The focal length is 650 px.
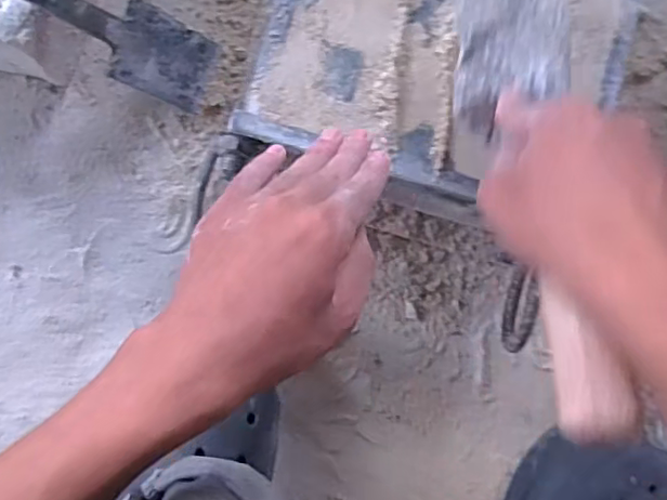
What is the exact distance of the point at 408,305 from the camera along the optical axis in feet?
1.82

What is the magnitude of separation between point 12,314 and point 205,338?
29.8 centimetres

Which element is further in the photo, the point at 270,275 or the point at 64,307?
the point at 64,307

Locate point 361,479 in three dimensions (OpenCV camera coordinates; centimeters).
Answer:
(1.9, 17.8, 53.5)

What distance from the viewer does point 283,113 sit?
0.41m

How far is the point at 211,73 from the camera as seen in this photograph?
0.53 m

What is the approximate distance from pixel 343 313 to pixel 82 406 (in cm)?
12.4

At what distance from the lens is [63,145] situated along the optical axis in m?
0.51

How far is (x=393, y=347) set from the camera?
21.73 inches

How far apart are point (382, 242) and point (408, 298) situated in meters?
0.05

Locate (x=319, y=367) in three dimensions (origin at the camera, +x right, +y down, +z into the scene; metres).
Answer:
(-0.013, 0.092, 0.533)

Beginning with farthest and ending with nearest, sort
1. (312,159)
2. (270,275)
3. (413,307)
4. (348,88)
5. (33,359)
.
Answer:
(413,307) → (33,359) → (348,88) → (312,159) → (270,275)

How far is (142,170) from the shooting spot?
20.69 inches

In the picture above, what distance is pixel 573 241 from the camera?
0.905ft

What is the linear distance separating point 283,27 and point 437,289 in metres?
0.26

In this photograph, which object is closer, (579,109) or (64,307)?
(579,109)

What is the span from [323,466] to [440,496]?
98 mm

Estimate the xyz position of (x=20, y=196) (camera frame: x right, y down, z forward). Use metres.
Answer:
(-0.254, -0.043, 0.498)

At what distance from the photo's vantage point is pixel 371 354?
549 millimetres

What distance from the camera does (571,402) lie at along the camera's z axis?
302 millimetres

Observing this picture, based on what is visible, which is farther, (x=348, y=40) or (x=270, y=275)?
(x=348, y=40)

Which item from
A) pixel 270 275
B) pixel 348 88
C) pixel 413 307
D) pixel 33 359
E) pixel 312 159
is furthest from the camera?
pixel 413 307

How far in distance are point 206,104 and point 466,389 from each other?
0.31 m
